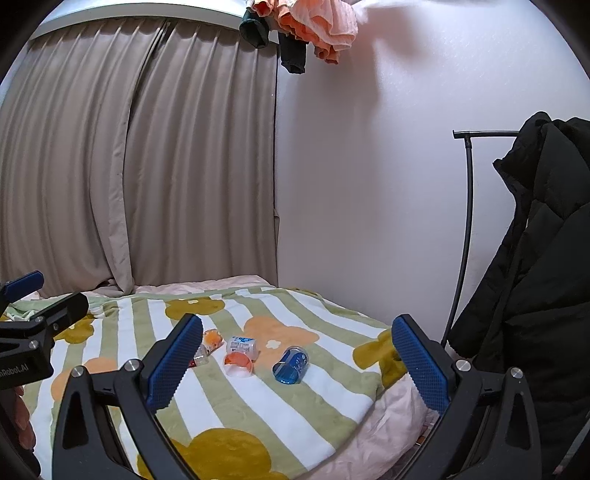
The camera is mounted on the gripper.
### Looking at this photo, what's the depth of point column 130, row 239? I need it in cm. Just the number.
100.2

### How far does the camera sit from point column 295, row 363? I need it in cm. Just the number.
46.9

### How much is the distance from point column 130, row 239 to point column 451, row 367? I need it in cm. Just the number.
135.0

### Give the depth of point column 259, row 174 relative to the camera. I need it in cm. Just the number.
139.5

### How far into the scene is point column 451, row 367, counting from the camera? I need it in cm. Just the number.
6.5

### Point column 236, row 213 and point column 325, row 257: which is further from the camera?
point column 236, row 213

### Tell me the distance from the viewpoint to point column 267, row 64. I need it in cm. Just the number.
128.0

